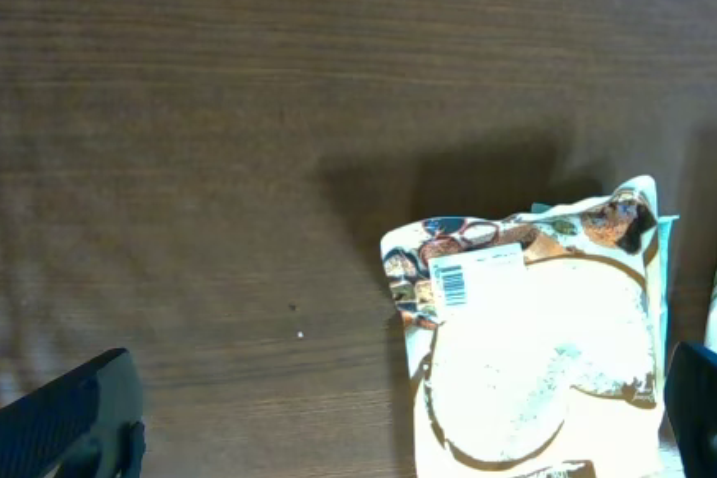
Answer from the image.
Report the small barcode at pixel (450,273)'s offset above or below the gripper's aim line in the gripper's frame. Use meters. In gripper coordinates, the vertical correction needed to align with the small barcode at pixel (450,273) is 0.089 meters down.
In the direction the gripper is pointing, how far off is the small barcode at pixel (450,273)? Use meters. Counting only the direction the gripper points, the small barcode at pixel (450,273) is ahead of the jaw tips by 0.159 meters.
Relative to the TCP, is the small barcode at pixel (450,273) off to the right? yes
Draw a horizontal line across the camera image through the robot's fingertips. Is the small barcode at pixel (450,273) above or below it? In the camera image, the small barcode at pixel (450,273) is above the robot's fingertips.
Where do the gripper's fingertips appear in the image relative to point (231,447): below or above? In the image, the gripper's fingertips are above point (231,447).
